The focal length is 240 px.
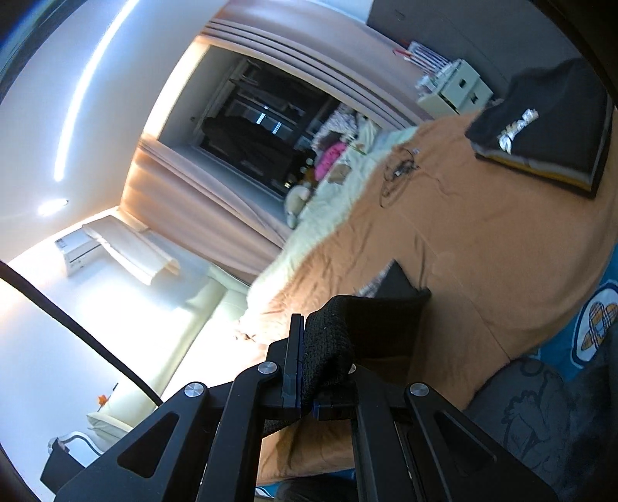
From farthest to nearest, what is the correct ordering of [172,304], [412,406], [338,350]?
[172,304], [338,350], [412,406]

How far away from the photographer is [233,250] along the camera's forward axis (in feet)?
7.451

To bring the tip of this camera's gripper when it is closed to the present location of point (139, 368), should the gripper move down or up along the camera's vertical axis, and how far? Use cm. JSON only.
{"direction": "down", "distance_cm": 70.0}

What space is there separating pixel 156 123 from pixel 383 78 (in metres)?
1.987

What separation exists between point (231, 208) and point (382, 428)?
86.50 inches

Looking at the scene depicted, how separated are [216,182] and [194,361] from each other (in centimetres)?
151.5

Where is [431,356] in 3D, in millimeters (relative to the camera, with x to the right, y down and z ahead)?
(136, 105, 220)

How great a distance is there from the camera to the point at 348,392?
0.070 meters

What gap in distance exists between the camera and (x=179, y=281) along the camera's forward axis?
2.060 meters

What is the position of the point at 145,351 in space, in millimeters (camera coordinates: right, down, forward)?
(-1128, 653, 1357)

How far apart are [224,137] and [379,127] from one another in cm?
146.9

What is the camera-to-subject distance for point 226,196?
80.39 inches

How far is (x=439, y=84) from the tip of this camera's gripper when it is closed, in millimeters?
1519

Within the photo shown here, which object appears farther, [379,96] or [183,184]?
[183,184]

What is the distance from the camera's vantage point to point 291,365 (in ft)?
0.270

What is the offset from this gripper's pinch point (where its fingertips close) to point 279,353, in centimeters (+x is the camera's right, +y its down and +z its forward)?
(-1.1, 0.1, -3.9)

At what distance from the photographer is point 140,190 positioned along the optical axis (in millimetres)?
2127

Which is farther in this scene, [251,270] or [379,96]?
[251,270]

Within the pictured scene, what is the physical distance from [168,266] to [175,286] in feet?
0.806

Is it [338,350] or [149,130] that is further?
[149,130]

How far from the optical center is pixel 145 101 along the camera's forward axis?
4.249ft

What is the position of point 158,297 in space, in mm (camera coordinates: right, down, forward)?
(-1258, 326, 1789)

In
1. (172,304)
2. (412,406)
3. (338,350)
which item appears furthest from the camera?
(172,304)

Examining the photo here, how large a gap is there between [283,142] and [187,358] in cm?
216.5

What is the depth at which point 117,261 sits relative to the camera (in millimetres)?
1752

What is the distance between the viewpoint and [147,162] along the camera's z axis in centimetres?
197.4

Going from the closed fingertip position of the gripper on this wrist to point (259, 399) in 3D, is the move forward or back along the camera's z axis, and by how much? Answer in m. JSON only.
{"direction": "back", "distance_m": 0.064}
